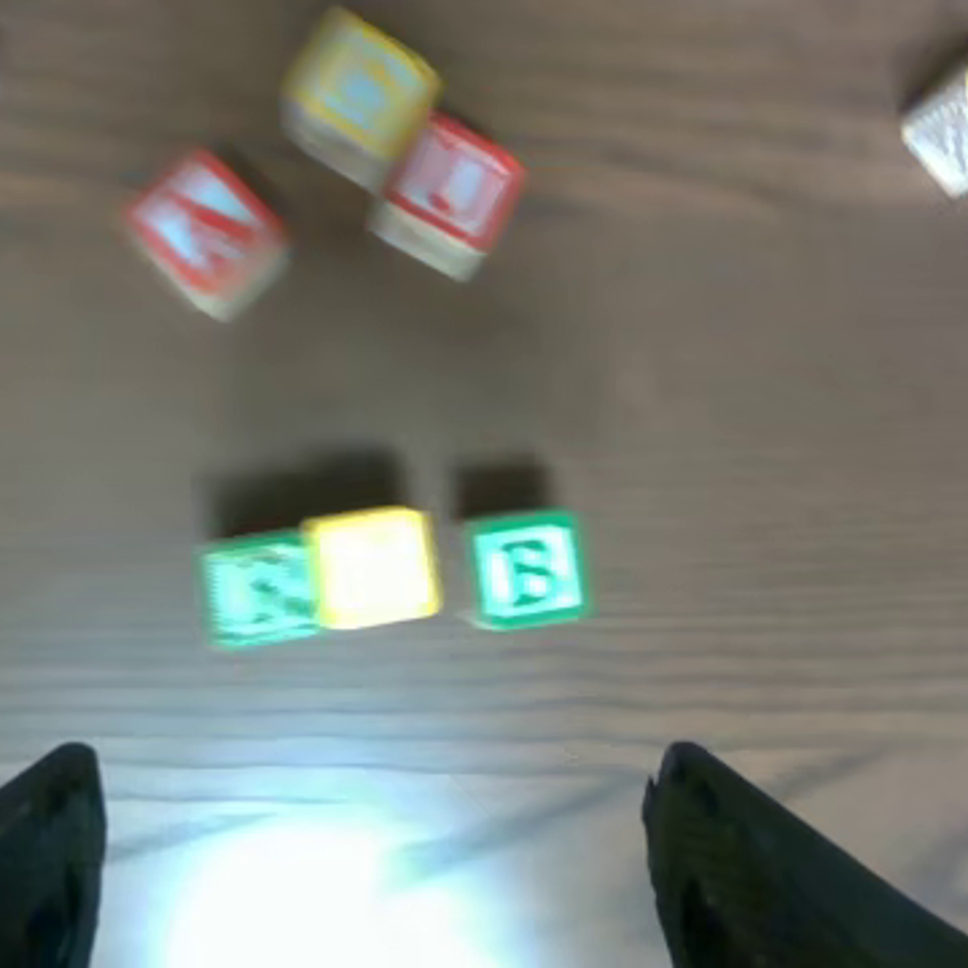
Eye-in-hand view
Getting the TCP in line with the red-faced cube at x=450, y=200 takes 0.023 m right and 0.036 m up.
Compared with the fingertips, the green block at x=528, y=547 sits off to the side by 0.045 m right.
The camera's distance to the red-faced cube at x=450, y=200 comes out to 0.244 m.
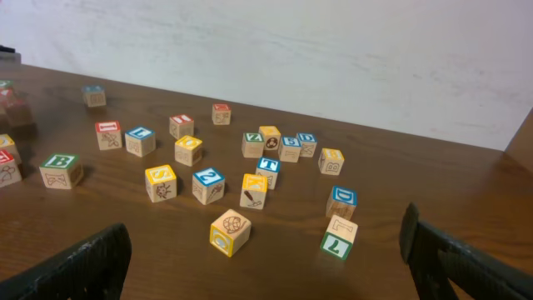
Compared with the fingertips, the green block at x=62, y=161 sits off to the side by 0.238 m left.
The camera's distance to the green block at x=62, y=161 comes out to 0.313 m.
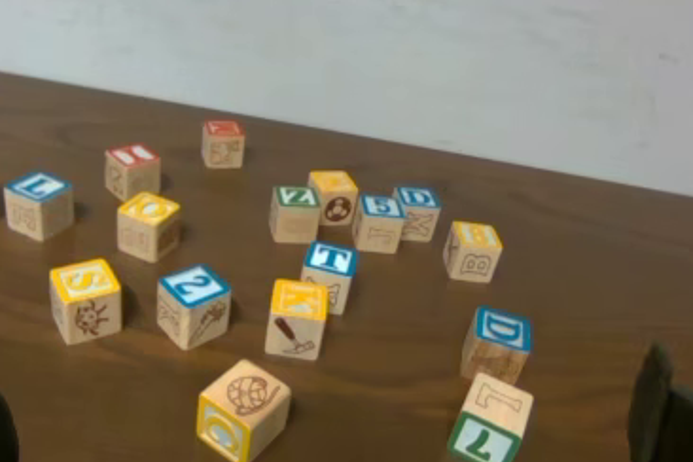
Compared with the fingertips, the pale block at x=194, y=290 sits off to the side by 0.069 m left.
The camera's distance to the green block at x=483, y=444 comes out to 0.294 m.
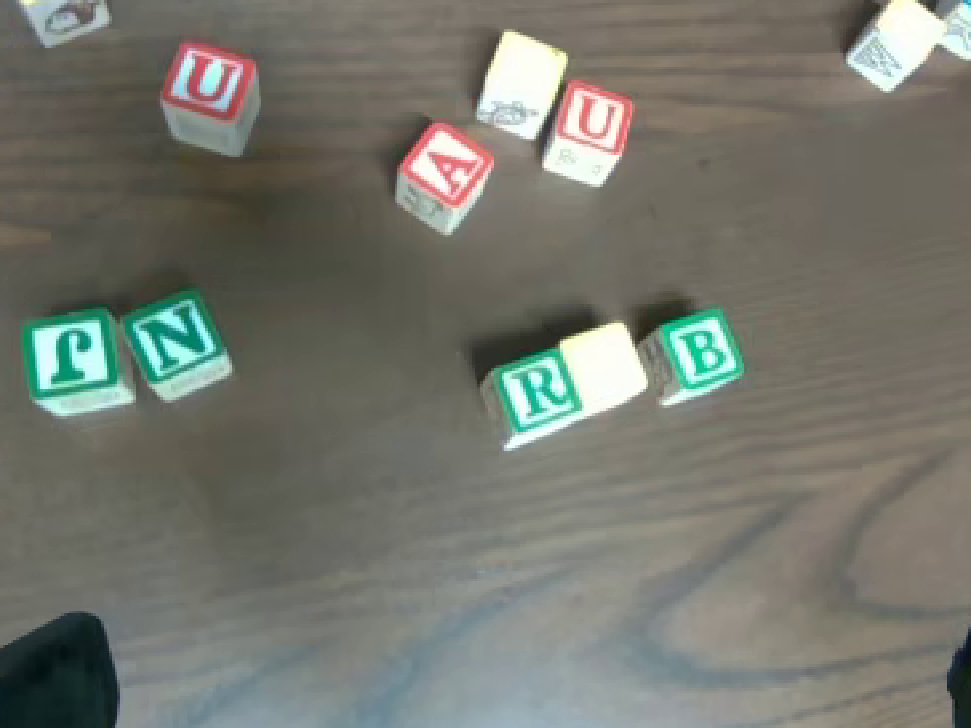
Compared with the fingertips, the red-faced cube at x=209, y=94 sits off to the side by 0.126 m left.
The camera's distance to the green cube at x=174, y=340 comes out to 0.316 m.
